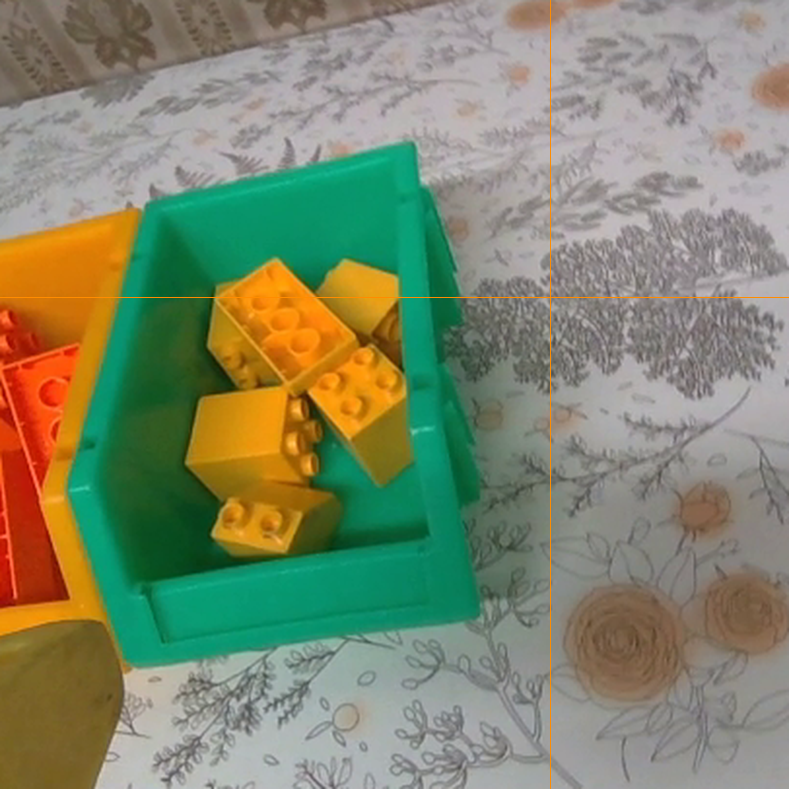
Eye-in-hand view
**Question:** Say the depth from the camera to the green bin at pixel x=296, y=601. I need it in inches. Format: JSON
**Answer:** {"result_in": 9.6}

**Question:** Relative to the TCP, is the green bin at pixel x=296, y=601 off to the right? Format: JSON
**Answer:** {"result": false}

